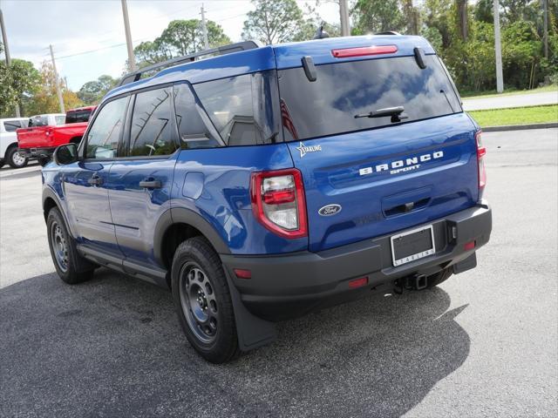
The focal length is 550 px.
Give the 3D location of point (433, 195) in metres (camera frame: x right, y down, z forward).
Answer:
(0.96, -0.08, 3.43)

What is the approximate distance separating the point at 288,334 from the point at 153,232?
47.2 inches

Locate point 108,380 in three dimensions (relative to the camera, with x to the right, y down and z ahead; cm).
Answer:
(-108, 109, 351)

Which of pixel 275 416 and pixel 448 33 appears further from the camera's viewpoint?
pixel 448 33

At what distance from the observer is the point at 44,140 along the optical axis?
17203mm

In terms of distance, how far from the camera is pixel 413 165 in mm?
3318

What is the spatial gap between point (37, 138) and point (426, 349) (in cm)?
1673

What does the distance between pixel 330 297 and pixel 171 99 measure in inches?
70.8

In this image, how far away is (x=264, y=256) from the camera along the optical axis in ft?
9.89

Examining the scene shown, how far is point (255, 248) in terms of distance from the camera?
3.03 metres

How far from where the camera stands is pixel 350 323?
402 cm

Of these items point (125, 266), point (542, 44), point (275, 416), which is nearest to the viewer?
point (275, 416)

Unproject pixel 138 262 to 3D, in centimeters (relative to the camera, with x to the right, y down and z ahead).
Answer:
(-111, 42, 436)

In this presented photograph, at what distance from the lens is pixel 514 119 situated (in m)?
16.4

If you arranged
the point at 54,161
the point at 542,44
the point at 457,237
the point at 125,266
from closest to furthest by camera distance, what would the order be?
the point at 457,237 < the point at 125,266 < the point at 54,161 < the point at 542,44

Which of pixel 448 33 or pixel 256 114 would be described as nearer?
pixel 256 114

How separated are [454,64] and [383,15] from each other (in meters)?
25.5

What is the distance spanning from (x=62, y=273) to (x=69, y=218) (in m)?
0.75

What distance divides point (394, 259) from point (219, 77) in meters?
1.54

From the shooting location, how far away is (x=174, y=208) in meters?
3.58

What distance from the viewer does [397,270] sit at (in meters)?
3.22

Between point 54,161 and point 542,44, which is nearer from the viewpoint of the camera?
point 54,161

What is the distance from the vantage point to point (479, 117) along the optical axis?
1905 cm
